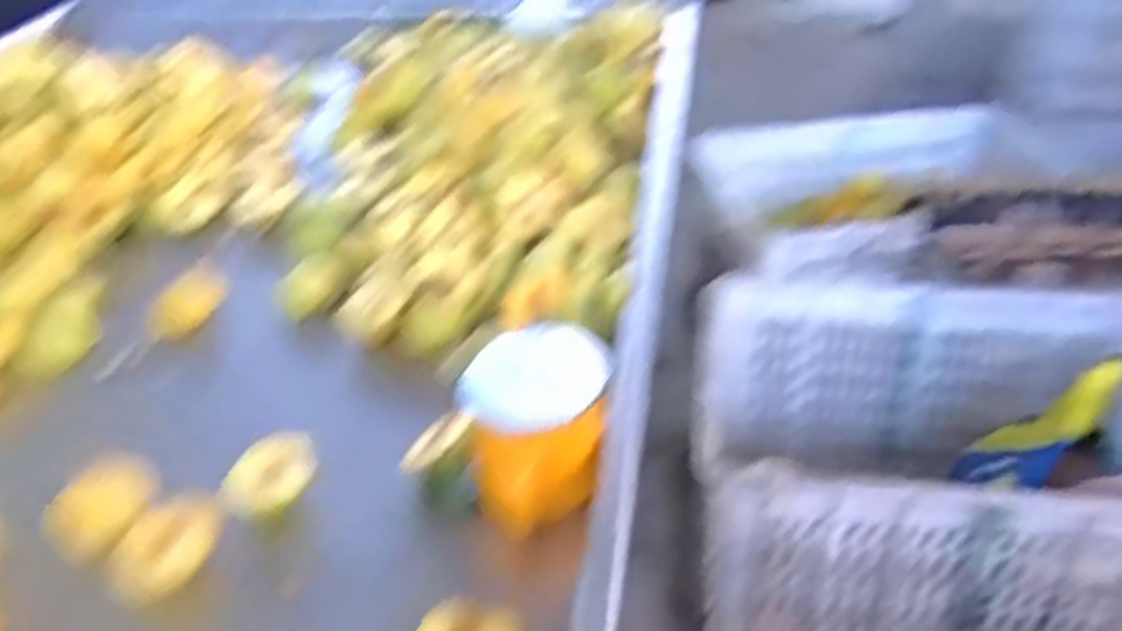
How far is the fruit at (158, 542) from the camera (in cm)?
60.9
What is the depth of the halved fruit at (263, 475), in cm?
66.5
